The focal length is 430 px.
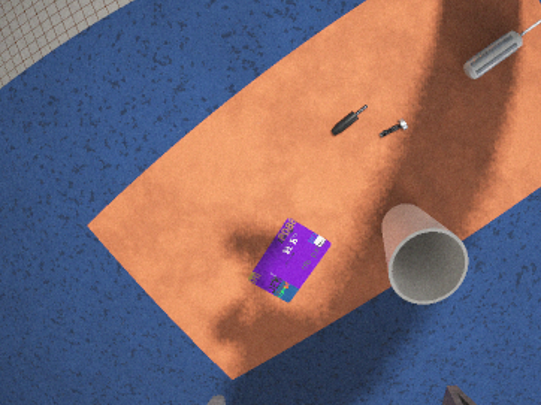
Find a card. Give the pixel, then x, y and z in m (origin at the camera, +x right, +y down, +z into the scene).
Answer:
(289, 260), at (0.020, 0.062, 0.450)

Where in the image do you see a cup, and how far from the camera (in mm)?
(423,256), 404 mm

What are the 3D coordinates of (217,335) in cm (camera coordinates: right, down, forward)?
(-6.4, 15.6, 48.7)

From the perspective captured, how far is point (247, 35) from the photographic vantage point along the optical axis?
1.269 feet

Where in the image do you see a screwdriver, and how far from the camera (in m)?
(498, 51), 0.352 m

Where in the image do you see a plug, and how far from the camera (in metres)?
(347,121), 0.394 metres

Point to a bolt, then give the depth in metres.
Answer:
(395,127), 0.393 metres

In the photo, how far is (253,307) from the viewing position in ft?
1.547

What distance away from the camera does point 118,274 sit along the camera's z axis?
1.552ft

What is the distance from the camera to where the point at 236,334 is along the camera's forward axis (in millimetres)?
484

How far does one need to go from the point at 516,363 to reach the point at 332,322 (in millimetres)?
264

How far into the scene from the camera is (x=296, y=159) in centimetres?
41.9

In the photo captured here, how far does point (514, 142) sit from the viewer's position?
0.393 m

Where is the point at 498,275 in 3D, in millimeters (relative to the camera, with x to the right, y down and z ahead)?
(261, 79, 437)

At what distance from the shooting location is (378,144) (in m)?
0.408

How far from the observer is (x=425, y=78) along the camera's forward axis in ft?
1.261
